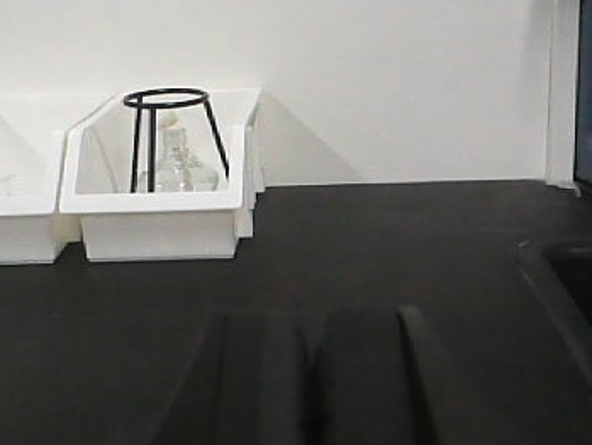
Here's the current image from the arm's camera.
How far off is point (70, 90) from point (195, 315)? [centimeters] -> 39.4 centimeters
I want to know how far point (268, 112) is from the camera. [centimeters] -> 92.6 centimeters
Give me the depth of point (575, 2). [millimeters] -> 858 millimeters
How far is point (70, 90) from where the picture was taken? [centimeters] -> 92.4 centimeters
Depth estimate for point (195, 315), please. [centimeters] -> 64.2 centimeters
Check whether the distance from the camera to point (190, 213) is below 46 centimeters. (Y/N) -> N
